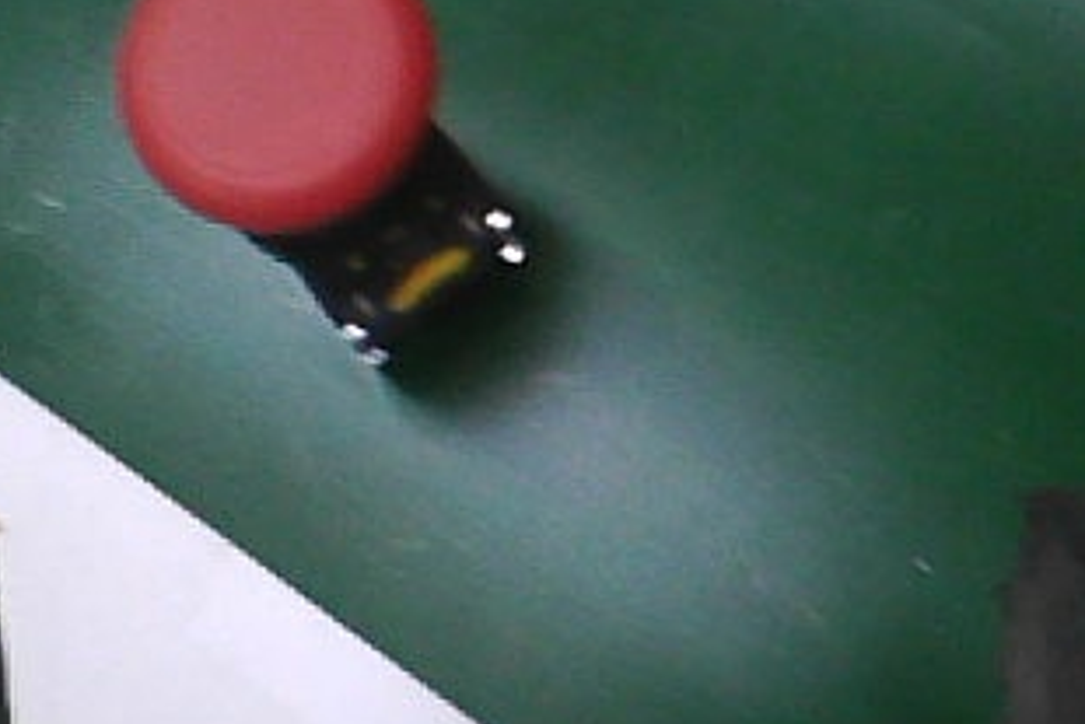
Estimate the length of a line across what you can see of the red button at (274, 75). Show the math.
Actual size ≈ 3.7 cm
Endpoints: (120, 75), (435, 75)
Size in the image = 435 − 120 = 315 px
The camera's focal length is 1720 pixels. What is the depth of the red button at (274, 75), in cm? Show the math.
Depth = focal length × actual size / size in the image = 1720 × 3.7 / 315 = 20.2 cm
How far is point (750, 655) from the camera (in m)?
0.246
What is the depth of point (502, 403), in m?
0.261
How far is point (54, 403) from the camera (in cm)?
27.0
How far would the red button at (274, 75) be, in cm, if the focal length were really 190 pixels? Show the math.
Depth = focal length × actual size / size in the image = 190 × 3.7 / 315 = 2.2 cm
